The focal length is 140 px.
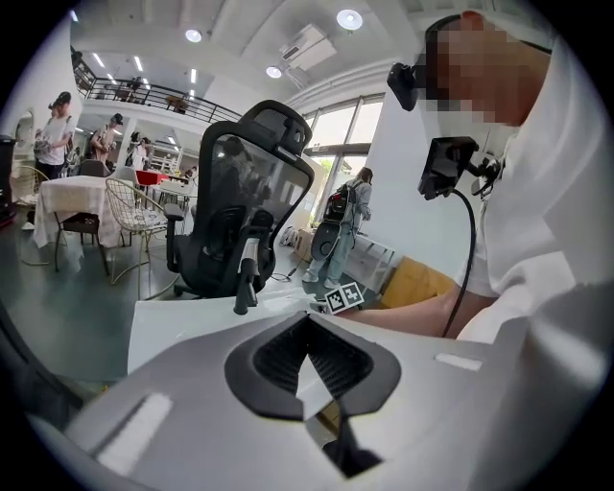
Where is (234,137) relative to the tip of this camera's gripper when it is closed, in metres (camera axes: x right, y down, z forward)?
(-0.231, -0.381, 0.251)

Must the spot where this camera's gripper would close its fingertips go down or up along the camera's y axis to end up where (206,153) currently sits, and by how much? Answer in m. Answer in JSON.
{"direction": "up", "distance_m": 0.322}

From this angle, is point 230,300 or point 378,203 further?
point 378,203

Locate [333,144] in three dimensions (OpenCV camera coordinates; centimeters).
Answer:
(75.6, -281.4, 359.3)

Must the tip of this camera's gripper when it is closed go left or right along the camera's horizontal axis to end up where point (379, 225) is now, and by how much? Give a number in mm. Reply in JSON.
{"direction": "right", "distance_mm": 1269}

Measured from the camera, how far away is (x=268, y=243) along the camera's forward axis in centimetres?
77.2

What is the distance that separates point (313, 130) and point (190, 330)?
5.773m

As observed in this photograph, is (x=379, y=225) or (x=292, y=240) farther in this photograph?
(x=292, y=240)

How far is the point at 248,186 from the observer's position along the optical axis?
0.512 metres

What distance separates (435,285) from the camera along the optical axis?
1.635 metres

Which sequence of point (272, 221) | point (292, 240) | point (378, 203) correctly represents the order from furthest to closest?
point (292, 240)
point (378, 203)
point (272, 221)

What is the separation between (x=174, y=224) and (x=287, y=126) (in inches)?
26.12

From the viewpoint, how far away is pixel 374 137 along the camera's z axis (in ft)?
8.105

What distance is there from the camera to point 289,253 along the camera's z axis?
2.667 m

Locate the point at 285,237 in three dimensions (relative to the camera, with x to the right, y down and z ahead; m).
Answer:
(-0.452, -0.130, 3.046)

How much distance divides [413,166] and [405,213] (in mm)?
861

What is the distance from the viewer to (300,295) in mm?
621

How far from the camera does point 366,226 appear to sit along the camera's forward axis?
254.8cm

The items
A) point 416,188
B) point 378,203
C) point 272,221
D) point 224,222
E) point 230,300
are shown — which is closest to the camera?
point 230,300

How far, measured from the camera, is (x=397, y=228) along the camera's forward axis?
2155 mm

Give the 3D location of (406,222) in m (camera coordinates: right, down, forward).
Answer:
(1.613, -0.333, 2.062)

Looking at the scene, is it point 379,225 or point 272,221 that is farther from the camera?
point 379,225

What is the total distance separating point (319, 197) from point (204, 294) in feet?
11.734

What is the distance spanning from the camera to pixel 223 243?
1.879 feet

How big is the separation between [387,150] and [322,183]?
1.754 m

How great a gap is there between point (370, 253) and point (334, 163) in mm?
2627

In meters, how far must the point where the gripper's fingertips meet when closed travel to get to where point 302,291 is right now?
0.575
